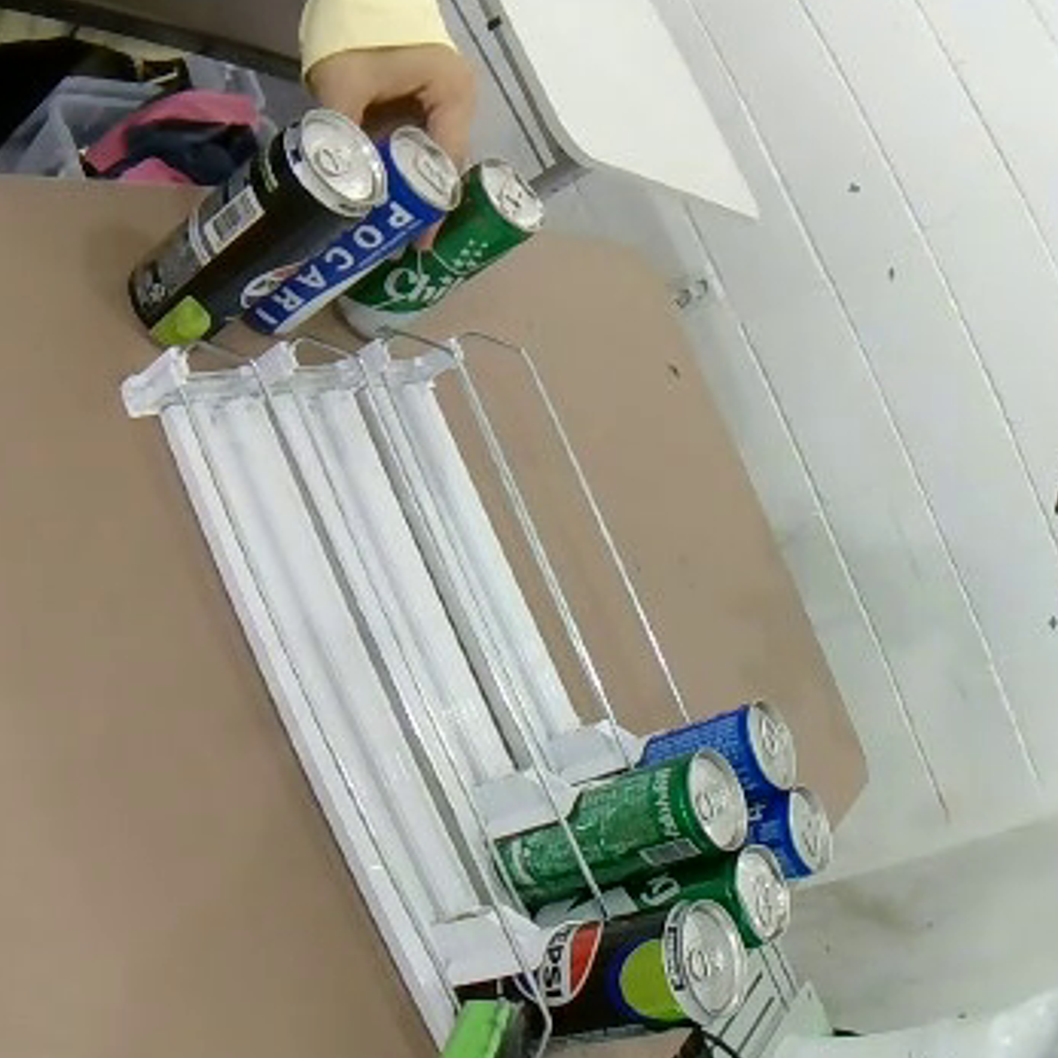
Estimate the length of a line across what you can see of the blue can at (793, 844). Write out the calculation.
Physical span ≈ 4.5 cm
Endpoints: (778, 797), (803, 875)
Apparent span = √((803 − 778)² + (875 − 797)²) = 82 px
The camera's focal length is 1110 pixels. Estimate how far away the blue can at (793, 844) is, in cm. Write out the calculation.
Distance = focal length × physical span / apparent span = 1110 × 4.5 / 82 = 60.9 cm
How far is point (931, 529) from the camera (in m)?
1.93
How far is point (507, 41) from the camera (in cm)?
103.3
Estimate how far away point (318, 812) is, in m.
0.50
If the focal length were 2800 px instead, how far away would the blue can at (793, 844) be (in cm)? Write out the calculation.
Distance = focal length × physical span / apparent span = 2800 × 4.5 / 82 = 153.7 cm
